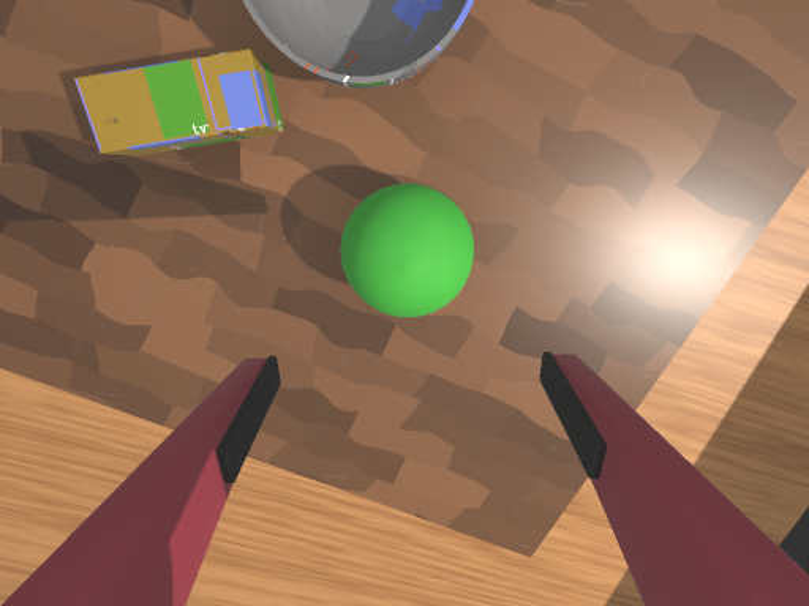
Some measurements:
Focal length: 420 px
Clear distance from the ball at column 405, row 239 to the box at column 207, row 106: 5.4 cm
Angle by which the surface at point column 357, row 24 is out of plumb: 90°
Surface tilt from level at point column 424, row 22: 45°
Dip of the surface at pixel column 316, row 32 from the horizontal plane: 43°
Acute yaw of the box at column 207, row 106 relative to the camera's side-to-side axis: 9°
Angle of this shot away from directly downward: 18°
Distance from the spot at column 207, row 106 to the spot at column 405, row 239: 11.0 cm
